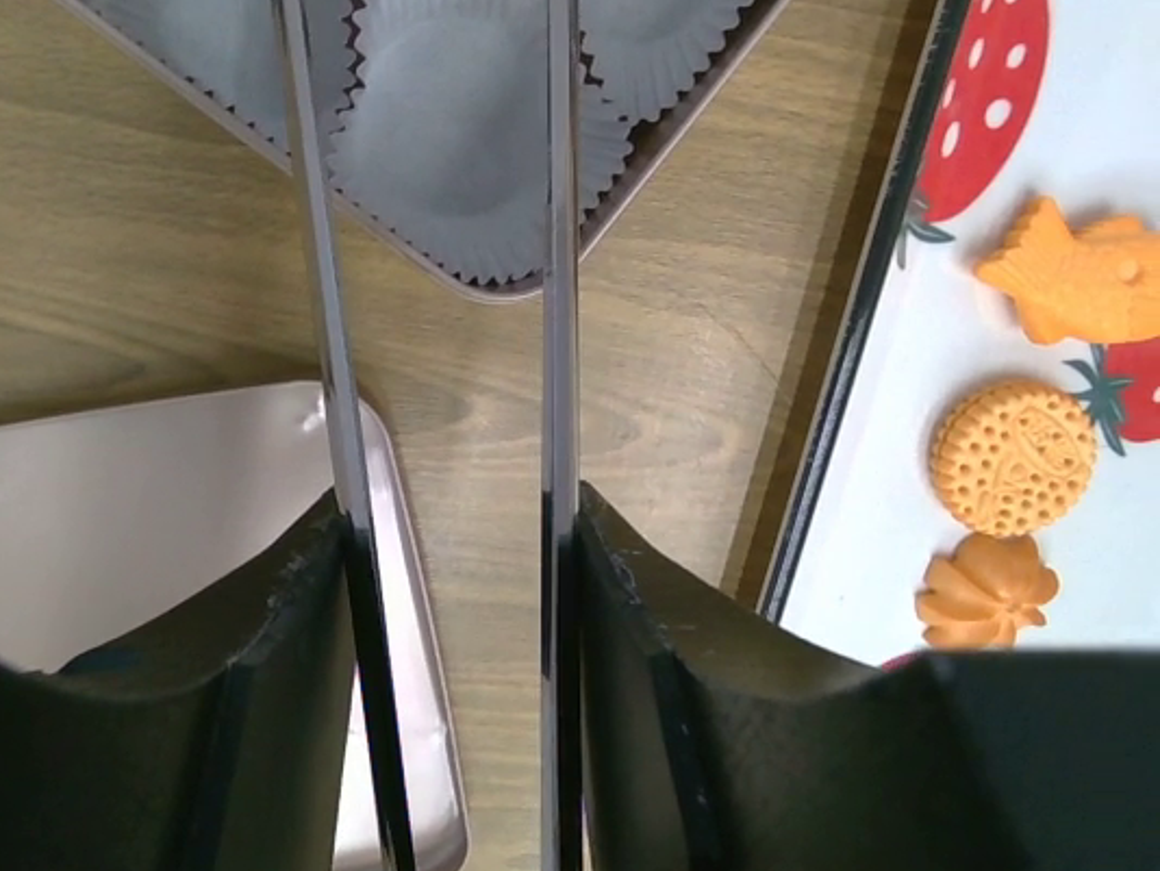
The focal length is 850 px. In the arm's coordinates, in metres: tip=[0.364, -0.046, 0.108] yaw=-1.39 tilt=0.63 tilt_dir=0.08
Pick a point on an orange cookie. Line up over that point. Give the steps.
Orange cookie: at (1013, 459)
Spot straight below the gripper: (440, 377)
Error right in the picture ≈ 0.170 m
Error up in the picture ≈ -0.026 m
Picture right, in the arm's axes = (cos(yaw), sin(yaw)) = (cos(-1.39), sin(-1.39)) = (0.180, -0.984)
Picture up, in the arm's axes = (-sin(yaw), cos(yaw)) = (0.984, 0.180)
Move = error right × picture right + error up × picture up = 0.170 × (0.180, -0.984) + (-0.026) × (0.984, 0.180) = (0.005, -0.172) m
New position = tip + move = (0.364, -0.046) + (0.005, -0.172) = (0.369, -0.218) m
Length of the move = √(0.005² + (-0.172)²) = 0.172 m
Lined up before the move (within 0.02 m)? 0.172 ≥ 0.02, so no
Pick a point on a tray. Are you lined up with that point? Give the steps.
Tray: at (27, 541)
Spot straight below the gripper: (440, 377)
Error right in the picture ≈ -0.123 m
Error up in the picture ≈ -0.048 m
Picture right, in the arm's axes = (cos(yaw), sin(yaw)) = (cos(-1.39), sin(-1.39)) = (0.180, -0.984)
Picture up, in the arm's axes = (-sin(yaw), cos(yaw)) = (0.984, 0.180)
Move = error right × picture right + error up × picture up = -0.123 × (0.180, -0.984) + (-0.048) × (0.984, 0.180) = (-0.069, 0.112) m
New position = tip + move = (0.364, -0.046) + (-0.069, 0.112) = (0.295, 0.066) m
Length of the move = √((-0.069)² + 0.112²) = 0.132 m
Lined up (within 0.02 m)? 0.132 ≥ 0.02, so no
